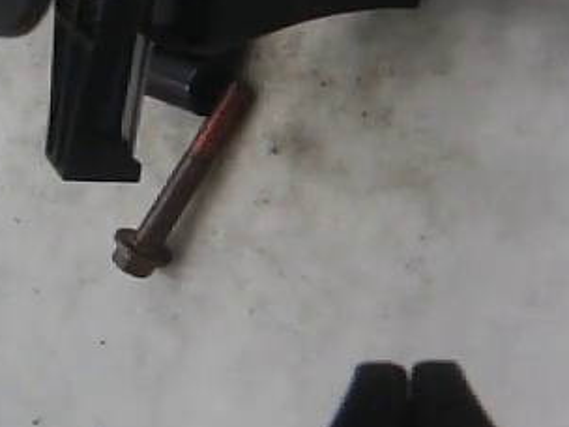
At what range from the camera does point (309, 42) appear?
0.967 ft

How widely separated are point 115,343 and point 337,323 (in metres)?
0.102

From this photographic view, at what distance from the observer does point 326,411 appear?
0.277m

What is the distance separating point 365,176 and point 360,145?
1.0 centimetres

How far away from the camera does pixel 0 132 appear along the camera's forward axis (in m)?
0.403

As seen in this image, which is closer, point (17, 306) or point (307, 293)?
point (307, 293)

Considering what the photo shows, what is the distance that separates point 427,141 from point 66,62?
99 millimetres

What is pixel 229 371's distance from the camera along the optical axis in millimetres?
305

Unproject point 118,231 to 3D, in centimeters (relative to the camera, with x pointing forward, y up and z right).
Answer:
(32.7, -0.6, -5.6)

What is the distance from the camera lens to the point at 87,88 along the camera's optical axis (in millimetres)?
227

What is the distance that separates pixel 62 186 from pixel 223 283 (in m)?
0.096

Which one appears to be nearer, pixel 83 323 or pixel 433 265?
pixel 433 265

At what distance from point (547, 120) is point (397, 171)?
5.0 centimetres

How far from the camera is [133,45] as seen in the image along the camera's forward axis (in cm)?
22.8

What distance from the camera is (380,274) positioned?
26.8cm

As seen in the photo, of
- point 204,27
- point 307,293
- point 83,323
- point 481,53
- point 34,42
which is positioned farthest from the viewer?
point 34,42

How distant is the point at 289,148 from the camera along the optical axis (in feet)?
0.972

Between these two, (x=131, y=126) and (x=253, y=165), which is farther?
(x=253, y=165)

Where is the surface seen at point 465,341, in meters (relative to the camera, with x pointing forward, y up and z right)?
(0.247, -0.035, 0.049)

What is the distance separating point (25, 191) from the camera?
388mm

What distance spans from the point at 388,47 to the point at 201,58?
6.6cm

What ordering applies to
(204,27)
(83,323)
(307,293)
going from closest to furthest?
(204,27) < (307,293) < (83,323)

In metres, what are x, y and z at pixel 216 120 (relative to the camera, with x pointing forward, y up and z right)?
(0.308, 0.031, -0.022)
